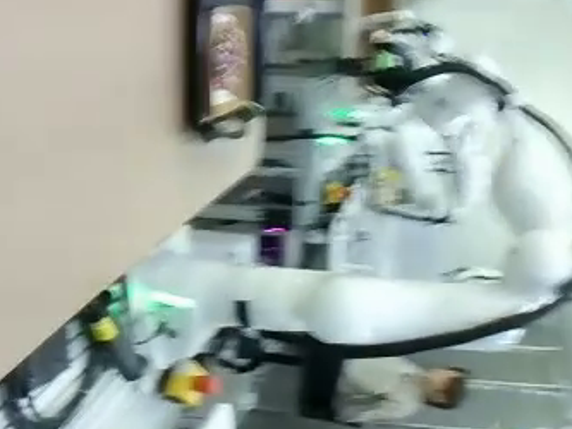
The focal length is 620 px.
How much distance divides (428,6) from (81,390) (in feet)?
13.75

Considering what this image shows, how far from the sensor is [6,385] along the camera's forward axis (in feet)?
2.28

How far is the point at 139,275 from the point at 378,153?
1974 mm

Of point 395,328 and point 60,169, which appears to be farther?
point 395,328

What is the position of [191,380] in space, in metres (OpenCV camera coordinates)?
(-0.188, 0.322, 1.182)

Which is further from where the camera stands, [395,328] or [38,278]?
[395,328]

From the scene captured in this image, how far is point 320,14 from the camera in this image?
107.11 inches

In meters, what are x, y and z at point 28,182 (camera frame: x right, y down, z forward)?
(-0.225, -0.029, 0.513)

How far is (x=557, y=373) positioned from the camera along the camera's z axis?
4.61 m

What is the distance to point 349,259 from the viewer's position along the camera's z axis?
2838mm

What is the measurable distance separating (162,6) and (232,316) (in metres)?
0.56

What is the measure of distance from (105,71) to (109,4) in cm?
7.1

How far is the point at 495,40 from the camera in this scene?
14.520ft

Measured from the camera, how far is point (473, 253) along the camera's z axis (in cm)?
388.9

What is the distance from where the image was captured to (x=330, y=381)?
332.1cm

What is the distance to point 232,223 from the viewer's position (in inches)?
105.34

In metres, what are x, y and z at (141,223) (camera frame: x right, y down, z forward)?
(-0.174, 0.010, 0.736)

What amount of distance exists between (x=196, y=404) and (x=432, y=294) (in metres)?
0.61

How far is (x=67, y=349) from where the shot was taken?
2.729 ft

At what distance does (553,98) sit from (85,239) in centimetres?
457.8

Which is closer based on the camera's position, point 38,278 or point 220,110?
point 38,278
